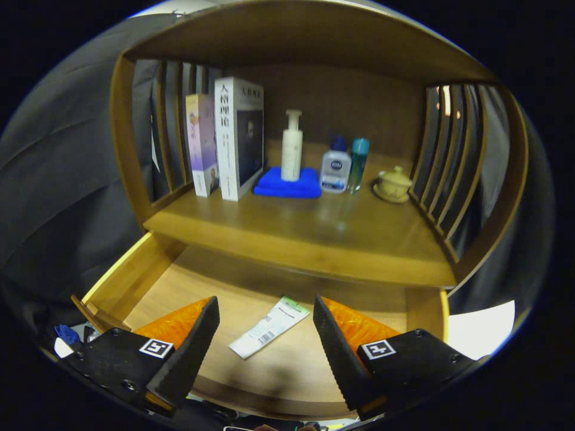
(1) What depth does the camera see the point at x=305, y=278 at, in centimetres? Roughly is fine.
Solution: ~35 cm
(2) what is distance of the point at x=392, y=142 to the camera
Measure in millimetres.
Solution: ~413 mm
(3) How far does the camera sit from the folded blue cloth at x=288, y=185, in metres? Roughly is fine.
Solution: ~0.39 m
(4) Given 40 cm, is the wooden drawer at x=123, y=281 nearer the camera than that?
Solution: yes
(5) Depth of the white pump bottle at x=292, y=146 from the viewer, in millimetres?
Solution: ~403 mm
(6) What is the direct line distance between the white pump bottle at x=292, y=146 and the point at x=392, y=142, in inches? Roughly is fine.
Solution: ~10 in
